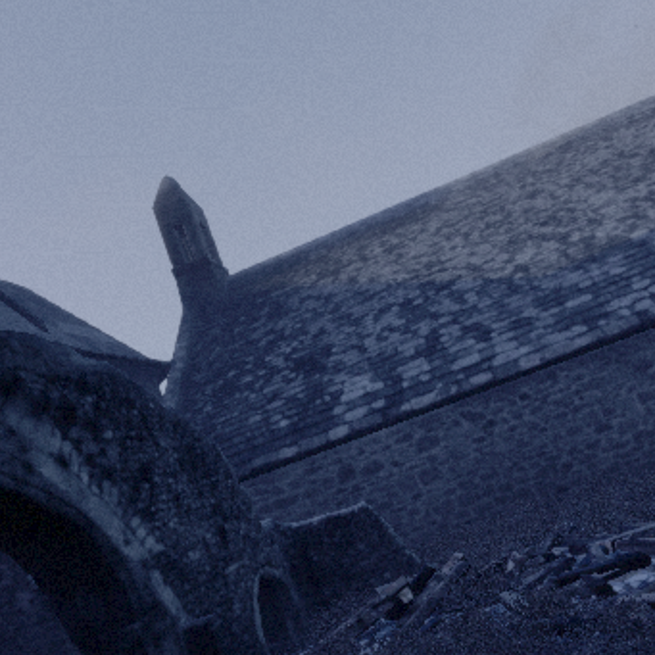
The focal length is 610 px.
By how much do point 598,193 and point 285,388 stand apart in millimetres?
9387

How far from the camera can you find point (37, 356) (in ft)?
19.2

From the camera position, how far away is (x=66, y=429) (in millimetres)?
5842

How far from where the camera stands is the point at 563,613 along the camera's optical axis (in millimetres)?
6344

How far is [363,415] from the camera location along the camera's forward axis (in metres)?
12.7

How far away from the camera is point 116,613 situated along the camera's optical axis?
5.71 metres

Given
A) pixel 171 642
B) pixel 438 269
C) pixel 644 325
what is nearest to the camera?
pixel 171 642

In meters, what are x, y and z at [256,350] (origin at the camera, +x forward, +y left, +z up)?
(16.20, 1.89, -0.65)

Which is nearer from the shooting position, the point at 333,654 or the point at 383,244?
the point at 333,654

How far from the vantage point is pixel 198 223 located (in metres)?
20.4

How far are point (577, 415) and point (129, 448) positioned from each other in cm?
881

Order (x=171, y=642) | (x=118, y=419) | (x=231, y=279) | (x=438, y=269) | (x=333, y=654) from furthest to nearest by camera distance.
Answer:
(x=231, y=279), (x=438, y=269), (x=333, y=654), (x=118, y=419), (x=171, y=642)

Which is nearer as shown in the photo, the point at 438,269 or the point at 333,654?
the point at 333,654

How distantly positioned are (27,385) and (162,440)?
2.18 m

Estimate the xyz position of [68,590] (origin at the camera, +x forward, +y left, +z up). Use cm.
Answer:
(576, 251, -255)

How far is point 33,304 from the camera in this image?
19.5 m

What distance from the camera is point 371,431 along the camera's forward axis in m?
12.4

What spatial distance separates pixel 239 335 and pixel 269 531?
836cm

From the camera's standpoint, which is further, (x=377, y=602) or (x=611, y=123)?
(x=611, y=123)

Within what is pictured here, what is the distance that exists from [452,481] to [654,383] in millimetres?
4255

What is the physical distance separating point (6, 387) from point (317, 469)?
818 cm

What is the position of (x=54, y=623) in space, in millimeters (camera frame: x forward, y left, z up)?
(8967, 4124, -4480)

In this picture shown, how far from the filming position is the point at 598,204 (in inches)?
612
